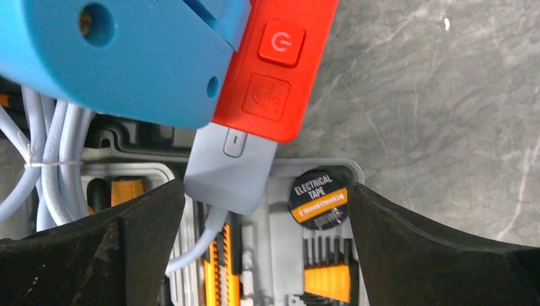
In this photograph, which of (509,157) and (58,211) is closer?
(58,211)

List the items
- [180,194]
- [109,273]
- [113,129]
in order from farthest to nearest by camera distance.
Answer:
[113,129] → [180,194] → [109,273]

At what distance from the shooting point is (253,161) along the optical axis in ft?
0.483

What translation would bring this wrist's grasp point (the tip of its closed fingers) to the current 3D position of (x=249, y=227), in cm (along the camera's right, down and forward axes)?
(-1.4, 4.0, 6.7)

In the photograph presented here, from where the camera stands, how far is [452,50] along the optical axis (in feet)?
0.649

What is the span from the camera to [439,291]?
63 mm

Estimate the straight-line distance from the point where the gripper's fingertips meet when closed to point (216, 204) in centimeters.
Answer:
2.8

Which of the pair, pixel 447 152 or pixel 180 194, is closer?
pixel 180 194

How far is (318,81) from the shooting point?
0.205 metres

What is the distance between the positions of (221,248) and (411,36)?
207 mm

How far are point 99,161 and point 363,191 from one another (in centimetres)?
18.8

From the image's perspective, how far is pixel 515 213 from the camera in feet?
0.670

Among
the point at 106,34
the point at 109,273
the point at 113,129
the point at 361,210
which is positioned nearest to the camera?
the point at 106,34

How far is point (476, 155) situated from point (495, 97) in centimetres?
4.3

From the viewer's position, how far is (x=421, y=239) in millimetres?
73

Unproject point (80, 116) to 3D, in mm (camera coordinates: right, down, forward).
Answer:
(-117, -21, 165)

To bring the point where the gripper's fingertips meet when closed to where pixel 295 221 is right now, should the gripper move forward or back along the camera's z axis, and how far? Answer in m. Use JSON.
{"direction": "forward", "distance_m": 0.062}

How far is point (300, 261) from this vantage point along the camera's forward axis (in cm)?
20.8

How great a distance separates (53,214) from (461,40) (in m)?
0.287

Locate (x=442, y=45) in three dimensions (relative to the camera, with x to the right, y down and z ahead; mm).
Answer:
(121, -77, 198)

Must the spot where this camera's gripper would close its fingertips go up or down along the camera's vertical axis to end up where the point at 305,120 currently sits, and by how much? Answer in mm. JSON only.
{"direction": "up", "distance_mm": 42}

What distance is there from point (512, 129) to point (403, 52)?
9.8cm

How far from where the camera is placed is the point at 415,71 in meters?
0.201

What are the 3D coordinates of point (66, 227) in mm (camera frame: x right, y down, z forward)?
(-65, 24, 86)

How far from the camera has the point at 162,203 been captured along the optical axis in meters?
0.123

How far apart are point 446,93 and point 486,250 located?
7.22 inches

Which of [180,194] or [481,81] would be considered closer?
[180,194]
